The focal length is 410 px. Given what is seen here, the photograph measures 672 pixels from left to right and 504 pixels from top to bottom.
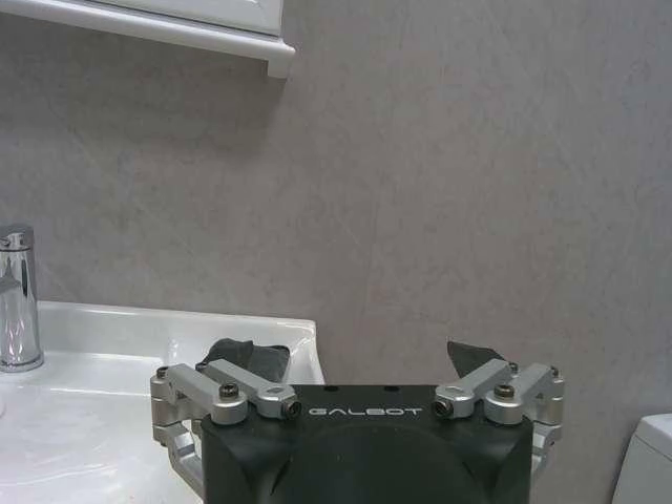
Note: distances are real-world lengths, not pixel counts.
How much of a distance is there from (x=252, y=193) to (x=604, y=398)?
78.0cm

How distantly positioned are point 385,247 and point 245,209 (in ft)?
0.761

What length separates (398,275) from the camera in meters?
0.686

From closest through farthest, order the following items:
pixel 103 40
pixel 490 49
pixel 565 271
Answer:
pixel 103 40
pixel 490 49
pixel 565 271

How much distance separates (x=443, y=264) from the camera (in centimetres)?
69.4

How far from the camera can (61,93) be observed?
550 mm

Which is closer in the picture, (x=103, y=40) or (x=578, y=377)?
(x=103, y=40)

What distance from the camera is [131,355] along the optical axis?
608mm

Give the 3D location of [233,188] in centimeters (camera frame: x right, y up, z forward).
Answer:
(-14.6, 9.9, 61.4)

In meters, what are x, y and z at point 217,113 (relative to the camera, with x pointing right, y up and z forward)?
(-0.163, 0.202, 0.588)

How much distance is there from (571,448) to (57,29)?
1.123 metres

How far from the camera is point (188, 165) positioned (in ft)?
1.957

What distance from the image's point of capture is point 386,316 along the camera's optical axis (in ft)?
2.292

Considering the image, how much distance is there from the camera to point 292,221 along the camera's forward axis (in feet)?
2.095

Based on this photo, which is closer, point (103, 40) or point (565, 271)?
point (103, 40)

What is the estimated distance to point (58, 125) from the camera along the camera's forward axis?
0.557 metres

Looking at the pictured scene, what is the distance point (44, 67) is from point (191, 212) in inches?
10.37

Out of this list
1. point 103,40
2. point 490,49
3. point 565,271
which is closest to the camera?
point 103,40

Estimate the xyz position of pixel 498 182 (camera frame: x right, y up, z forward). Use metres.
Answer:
(0.277, 0.120, 0.679)

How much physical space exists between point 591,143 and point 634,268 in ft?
0.833

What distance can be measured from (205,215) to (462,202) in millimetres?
411

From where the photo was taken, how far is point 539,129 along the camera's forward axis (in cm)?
67.1

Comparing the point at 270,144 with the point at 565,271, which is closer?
the point at 270,144
